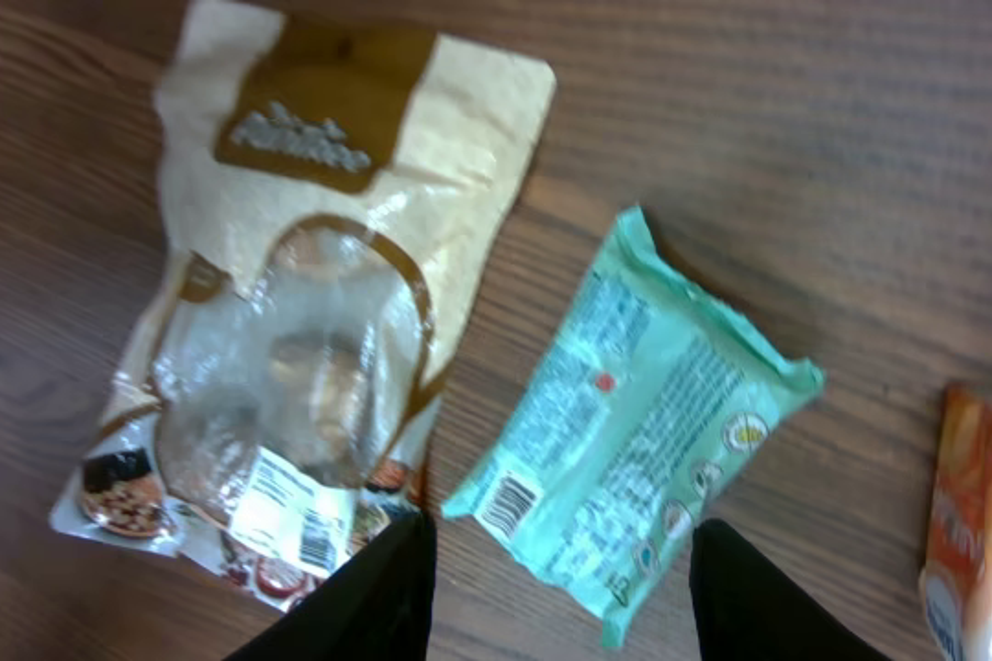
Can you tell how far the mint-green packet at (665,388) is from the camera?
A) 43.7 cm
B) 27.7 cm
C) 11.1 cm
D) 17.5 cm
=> D)
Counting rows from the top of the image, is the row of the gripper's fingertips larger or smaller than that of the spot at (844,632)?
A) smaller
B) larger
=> A)
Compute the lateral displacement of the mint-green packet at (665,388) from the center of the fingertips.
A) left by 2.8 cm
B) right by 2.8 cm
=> B)
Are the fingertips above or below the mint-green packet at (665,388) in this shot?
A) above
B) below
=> B)
